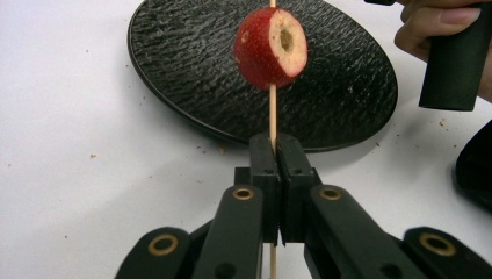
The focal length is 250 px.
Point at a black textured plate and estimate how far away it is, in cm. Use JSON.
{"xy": [337, 102], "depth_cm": 18.3}
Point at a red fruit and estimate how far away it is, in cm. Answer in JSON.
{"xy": [270, 43], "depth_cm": 8.7}
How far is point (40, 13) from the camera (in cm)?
19.9
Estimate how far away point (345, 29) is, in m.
0.239
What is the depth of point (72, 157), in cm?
13.6
